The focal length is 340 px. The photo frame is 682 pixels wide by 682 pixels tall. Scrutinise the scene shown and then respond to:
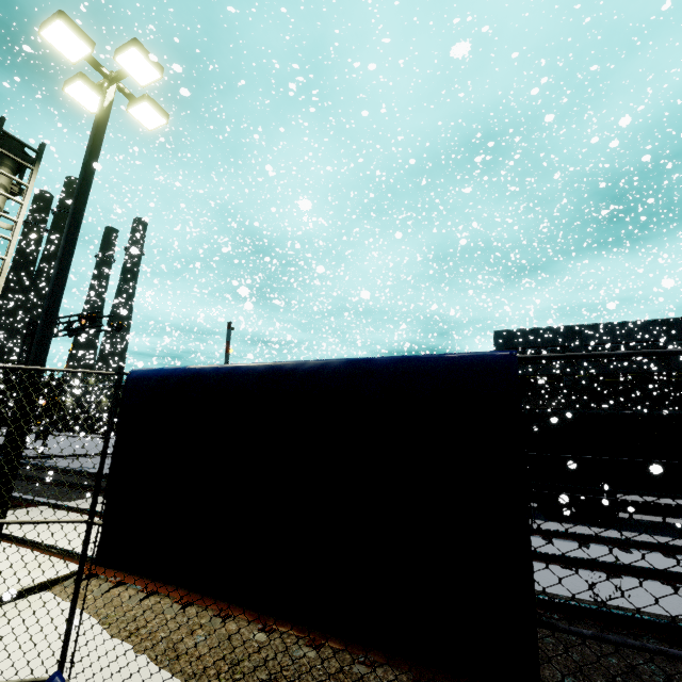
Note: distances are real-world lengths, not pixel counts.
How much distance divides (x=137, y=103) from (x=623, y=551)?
49.9 ft

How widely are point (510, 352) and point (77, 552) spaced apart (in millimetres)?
7858

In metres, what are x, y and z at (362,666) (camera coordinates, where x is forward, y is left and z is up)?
(3.61, -0.23, -3.45)

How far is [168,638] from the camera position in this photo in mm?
4145

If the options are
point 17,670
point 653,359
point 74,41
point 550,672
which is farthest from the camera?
point 653,359

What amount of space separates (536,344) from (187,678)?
44039 mm

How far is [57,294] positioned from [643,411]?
17.0 metres

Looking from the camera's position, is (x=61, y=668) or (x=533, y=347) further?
(x=533, y=347)

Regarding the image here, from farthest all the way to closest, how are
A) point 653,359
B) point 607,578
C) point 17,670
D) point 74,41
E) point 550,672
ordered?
point 653,359 > point 74,41 > point 550,672 > point 17,670 > point 607,578

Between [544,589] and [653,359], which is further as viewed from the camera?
[653,359]

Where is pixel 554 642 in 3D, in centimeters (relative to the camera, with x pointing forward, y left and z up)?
(425, -266, -375)

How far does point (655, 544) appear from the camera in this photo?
777 cm

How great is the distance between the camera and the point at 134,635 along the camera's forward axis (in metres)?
4.23

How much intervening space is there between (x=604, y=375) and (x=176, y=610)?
4078 centimetres

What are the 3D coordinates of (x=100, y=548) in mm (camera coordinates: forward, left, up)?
(3270, 2304, -1987)

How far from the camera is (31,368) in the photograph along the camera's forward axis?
3.86 metres

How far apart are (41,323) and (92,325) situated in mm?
17197

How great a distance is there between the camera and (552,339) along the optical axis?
1554 inches

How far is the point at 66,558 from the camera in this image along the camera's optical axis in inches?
239

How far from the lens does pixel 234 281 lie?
7.88 m

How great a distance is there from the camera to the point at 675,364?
34344 millimetres

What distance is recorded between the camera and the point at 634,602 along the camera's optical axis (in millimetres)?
5543

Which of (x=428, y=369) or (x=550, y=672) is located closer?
(x=428, y=369)
